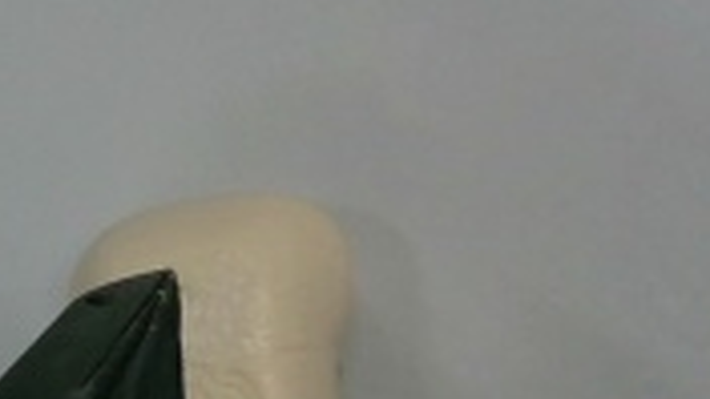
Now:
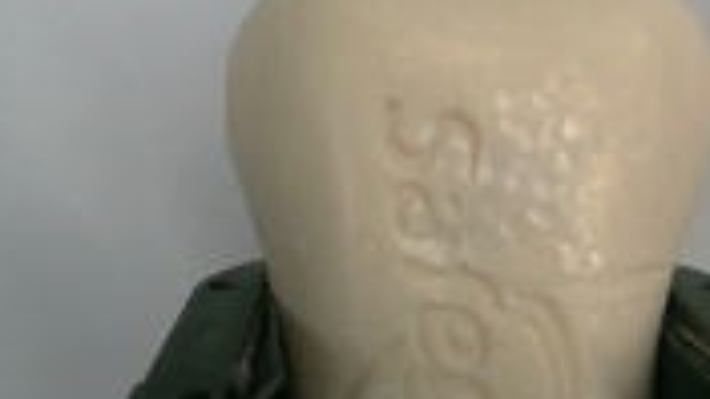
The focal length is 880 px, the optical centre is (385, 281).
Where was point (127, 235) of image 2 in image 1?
hidden
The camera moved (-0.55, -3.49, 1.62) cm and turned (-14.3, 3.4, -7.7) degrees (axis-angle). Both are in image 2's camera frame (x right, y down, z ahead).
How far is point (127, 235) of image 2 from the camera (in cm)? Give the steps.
Match in image 1: hidden, so can't triangulate
Depth ≈ 15.6 cm
